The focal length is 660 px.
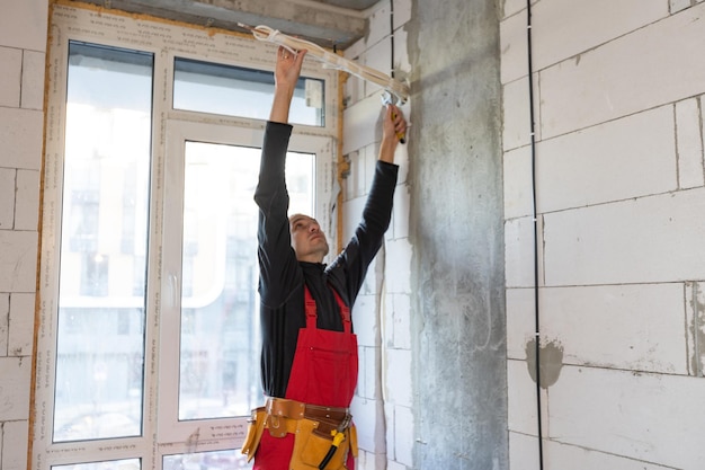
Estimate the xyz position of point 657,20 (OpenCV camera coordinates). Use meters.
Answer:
(0.82, -0.57, 1.77)

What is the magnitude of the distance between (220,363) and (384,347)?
0.78 metres

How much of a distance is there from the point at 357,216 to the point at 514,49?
125 cm

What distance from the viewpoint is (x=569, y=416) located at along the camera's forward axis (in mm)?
1978

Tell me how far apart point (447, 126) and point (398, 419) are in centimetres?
127

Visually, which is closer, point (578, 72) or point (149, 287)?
point (578, 72)

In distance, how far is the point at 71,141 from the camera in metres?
2.92

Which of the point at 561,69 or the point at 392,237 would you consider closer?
the point at 561,69

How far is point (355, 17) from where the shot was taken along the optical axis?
3.31m

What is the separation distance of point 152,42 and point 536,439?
2.37 metres

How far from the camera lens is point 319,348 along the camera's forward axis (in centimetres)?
239

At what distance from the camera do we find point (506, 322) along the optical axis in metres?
2.25

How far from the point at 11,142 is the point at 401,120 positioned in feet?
5.26

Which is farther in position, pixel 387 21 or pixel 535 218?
pixel 387 21

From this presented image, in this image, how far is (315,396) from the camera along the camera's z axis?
7.77 ft

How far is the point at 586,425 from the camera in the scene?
1.92m

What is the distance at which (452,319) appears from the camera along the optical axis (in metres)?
2.54

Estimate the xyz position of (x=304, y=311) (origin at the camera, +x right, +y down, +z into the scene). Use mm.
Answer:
(-176, 282, 2434)

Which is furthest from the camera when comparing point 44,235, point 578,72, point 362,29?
point 362,29

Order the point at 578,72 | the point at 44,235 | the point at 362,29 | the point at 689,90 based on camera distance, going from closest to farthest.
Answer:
the point at 689,90 → the point at 578,72 → the point at 44,235 → the point at 362,29

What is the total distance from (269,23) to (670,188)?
211 centimetres

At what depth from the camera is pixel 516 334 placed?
7.23 ft

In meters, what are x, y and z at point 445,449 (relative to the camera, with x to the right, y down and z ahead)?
(0.35, 0.82, 2.53)
